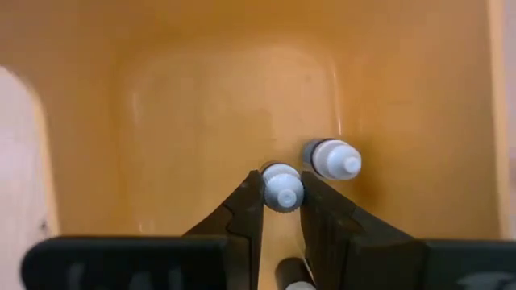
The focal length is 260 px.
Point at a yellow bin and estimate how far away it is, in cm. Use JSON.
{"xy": [187, 89], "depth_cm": 13.5}
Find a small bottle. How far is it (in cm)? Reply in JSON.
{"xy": [282, 178], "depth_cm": 9.4}
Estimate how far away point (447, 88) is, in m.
0.08
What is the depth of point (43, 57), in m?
0.09
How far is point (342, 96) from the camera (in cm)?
13.5
